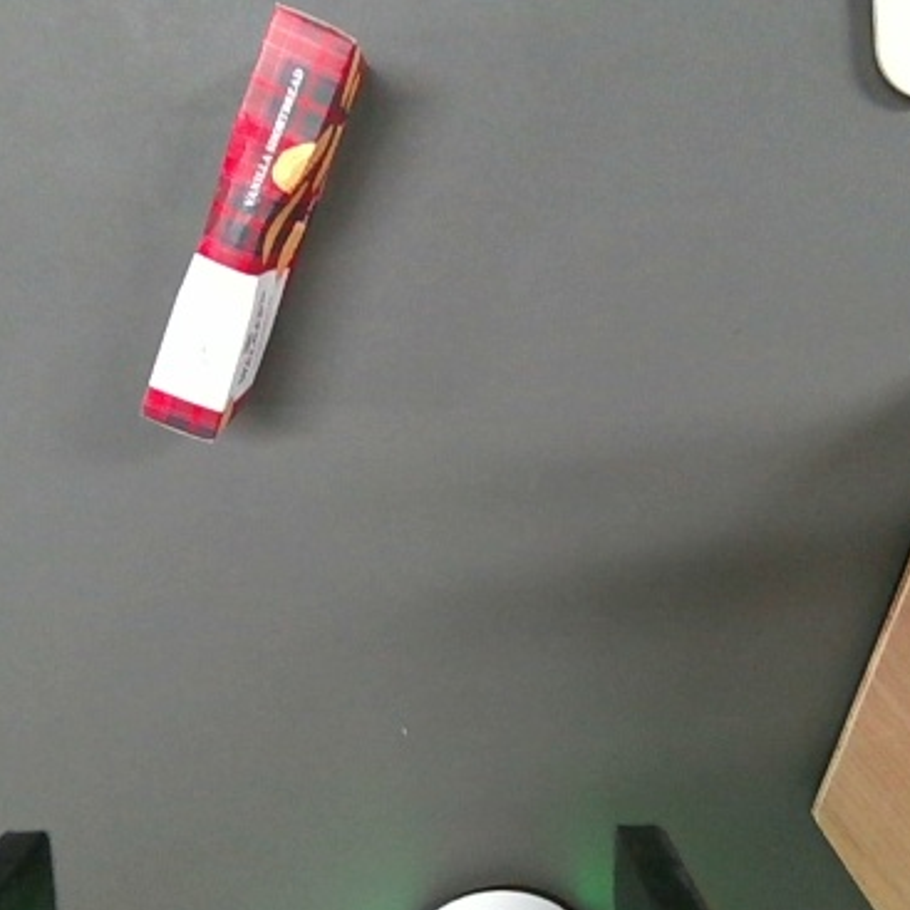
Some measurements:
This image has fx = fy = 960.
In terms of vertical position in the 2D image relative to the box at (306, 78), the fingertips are further down.
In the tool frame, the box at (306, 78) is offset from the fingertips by 0.03 m to the left, 0.21 m up and 0.33 m forward.
